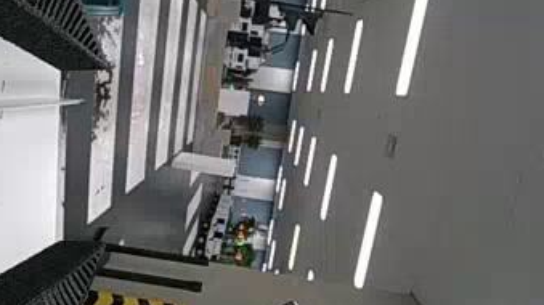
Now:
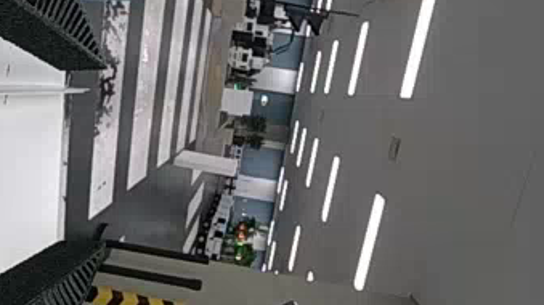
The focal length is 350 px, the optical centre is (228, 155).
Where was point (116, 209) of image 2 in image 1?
[115, 212]
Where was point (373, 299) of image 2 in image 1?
[373, 297]
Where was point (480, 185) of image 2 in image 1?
[476, 181]
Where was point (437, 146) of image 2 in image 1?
[433, 144]
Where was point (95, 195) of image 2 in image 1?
[93, 199]
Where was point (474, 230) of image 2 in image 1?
[471, 226]
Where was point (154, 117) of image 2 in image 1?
[151, 120]
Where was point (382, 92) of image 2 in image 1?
[378, 90]
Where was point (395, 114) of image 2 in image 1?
[392, 112]
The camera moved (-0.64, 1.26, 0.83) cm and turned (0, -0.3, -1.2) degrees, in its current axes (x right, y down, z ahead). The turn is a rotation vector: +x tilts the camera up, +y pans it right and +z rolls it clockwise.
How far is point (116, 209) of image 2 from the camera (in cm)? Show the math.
In image 1: (115, 212)
Lens distortion: small
Corrected for the turn = (115, 212) rotated by (0, 0.3, 1.2) degrees = (116, 210)
Shift in y = 210 - 209 = 1 px, too small to triangulate
Depth ~ 304.5 cm
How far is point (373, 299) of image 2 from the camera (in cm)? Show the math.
In image 1: (373, 297)
Lens distortion: small
Corrected for the turn = (373, 297) rotated by (0, 0.3, 1.2) degrees = (372, 300)
Shift in x = 372 - 373 = -1 px, too small to triangulate
Depth ~ 291.2 cm
